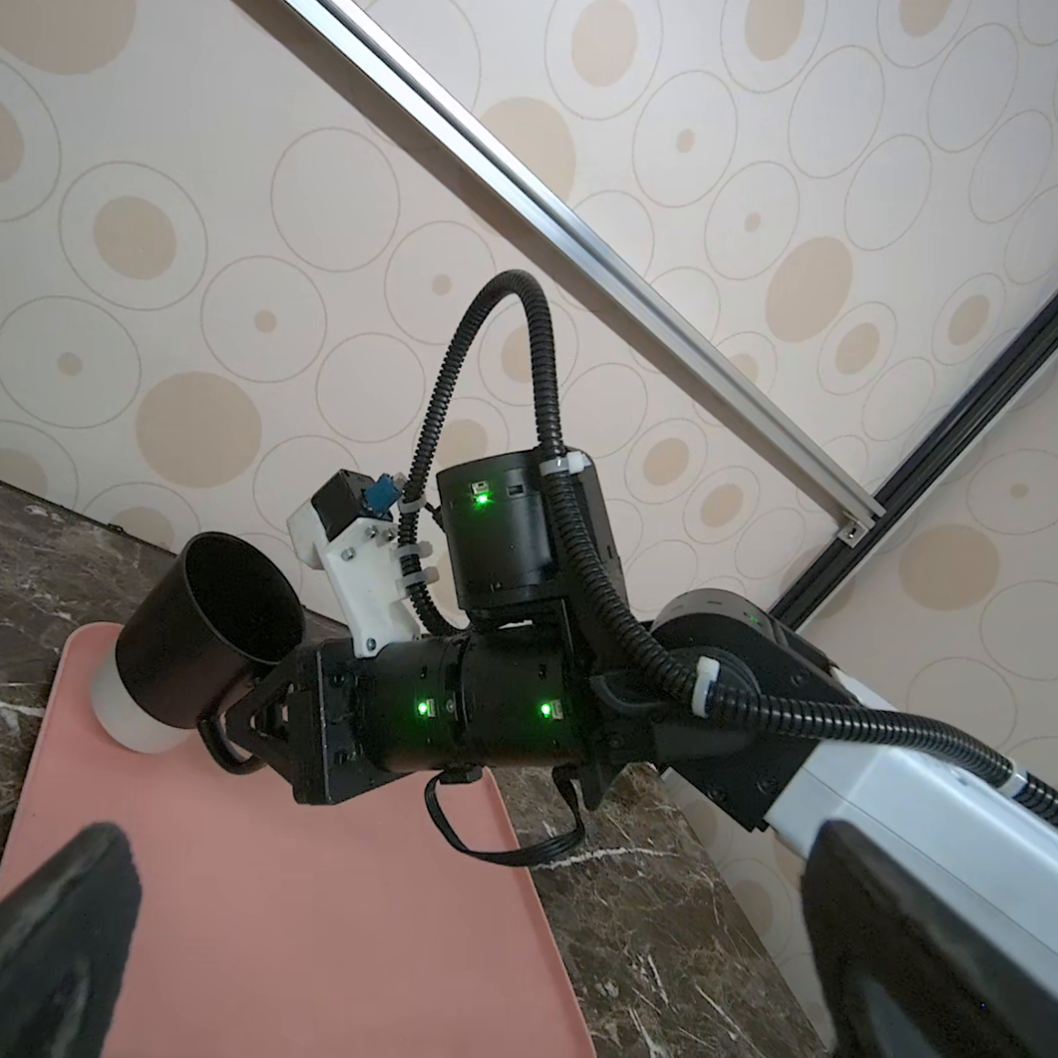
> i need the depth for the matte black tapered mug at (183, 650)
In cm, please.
About 36.4 centimetres
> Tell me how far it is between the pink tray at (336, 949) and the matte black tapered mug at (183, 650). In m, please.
About 0.194 metres
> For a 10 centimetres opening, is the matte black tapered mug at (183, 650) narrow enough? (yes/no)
Yes
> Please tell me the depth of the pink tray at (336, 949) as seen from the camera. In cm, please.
About 39.8 centimetres
